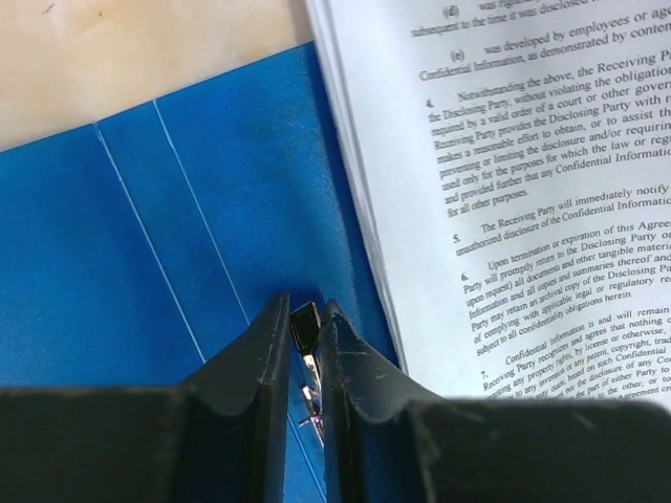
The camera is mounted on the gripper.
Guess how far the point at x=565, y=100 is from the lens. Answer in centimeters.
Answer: roughly 15.7 centimeters
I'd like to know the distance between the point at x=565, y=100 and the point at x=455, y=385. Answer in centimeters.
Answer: roughly 10.6 centimeters
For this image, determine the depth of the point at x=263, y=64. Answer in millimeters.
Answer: roughly 135 millimeters
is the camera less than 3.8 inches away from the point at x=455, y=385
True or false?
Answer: false
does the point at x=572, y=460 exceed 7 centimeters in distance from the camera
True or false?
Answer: false
